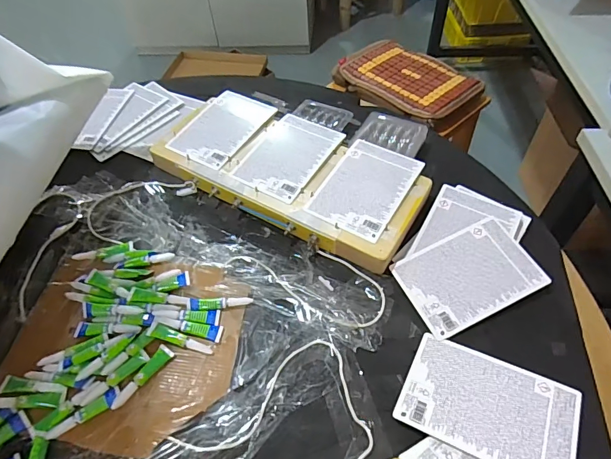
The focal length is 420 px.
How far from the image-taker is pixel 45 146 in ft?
1.675

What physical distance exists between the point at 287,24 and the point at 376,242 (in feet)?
6.699

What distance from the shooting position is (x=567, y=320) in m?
0.515

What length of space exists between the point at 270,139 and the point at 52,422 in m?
0.473

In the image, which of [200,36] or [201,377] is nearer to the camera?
[201,377]

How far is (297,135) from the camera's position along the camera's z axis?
0.679 meters

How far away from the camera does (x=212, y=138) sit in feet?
2.228

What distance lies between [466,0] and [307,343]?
2.160 m

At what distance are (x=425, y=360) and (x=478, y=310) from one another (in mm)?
96

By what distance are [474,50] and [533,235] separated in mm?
1901

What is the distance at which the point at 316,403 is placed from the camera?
464mm

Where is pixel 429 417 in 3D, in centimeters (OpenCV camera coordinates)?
(13.0, 19.7, 43.7)

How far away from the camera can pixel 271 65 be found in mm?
2120

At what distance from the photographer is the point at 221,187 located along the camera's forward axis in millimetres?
629

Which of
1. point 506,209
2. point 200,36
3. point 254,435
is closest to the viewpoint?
point 254,435

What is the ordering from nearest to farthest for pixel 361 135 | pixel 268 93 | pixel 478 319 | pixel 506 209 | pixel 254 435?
pixel 254 435 < pixel 478 319 < pixel 506 209 < pixel 361 135 < pixel 268 93

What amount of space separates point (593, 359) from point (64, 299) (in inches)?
26.08

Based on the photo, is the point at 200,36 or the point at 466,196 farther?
the point at 200,36

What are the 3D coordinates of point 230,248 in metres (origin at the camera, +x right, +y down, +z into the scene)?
(-0.109, 0.028, 0.598)

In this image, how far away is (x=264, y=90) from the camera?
2.760 ft

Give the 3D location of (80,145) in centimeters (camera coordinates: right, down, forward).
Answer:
(-39.3, -14.6, 72.5)

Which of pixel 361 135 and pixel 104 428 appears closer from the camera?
pixel 104 428

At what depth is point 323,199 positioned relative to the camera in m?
0.592
